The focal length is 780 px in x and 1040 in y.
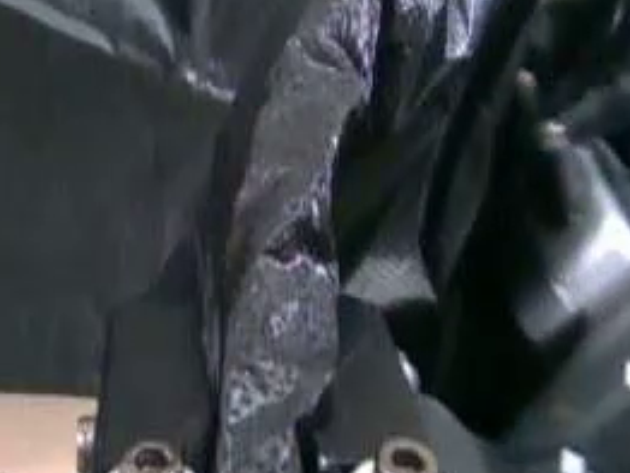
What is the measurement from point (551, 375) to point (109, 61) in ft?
0.638

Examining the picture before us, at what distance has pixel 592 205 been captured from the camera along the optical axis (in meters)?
0.166

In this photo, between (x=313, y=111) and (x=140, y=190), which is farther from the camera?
(x=140, y=190)

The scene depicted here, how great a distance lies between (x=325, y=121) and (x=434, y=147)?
0.037 metres

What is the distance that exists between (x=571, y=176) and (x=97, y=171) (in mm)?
197

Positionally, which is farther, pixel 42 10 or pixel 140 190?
pixel 140 190

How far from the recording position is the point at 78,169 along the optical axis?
0.298 m

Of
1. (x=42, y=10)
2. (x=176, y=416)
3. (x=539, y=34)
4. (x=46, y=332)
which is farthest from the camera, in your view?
(x=46, y=332)

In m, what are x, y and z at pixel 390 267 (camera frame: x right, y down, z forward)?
(0.013, 0.005, 0.152)

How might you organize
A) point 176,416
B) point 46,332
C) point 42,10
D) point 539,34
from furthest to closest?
point 46,332 > point 42,10 > point 539,34 > point 176,416

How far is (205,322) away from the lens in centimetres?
11.1

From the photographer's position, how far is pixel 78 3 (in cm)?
28.0

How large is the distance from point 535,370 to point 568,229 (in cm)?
2.3

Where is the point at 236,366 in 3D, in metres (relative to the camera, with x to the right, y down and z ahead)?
(-0.010, 0.013, 0.099)

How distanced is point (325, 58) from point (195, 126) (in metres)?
0.224

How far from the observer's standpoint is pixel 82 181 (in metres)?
0.302

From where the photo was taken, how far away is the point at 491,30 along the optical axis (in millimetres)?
149

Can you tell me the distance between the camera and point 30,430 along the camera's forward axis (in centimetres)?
36.9

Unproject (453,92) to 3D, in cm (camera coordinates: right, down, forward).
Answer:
(2.3, -1.9, 14.6)

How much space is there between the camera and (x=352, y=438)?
0.098 meters

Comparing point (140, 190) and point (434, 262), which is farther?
point (140, 190)

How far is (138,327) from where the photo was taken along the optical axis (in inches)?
4.39

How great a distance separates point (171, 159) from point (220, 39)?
44 millimetres
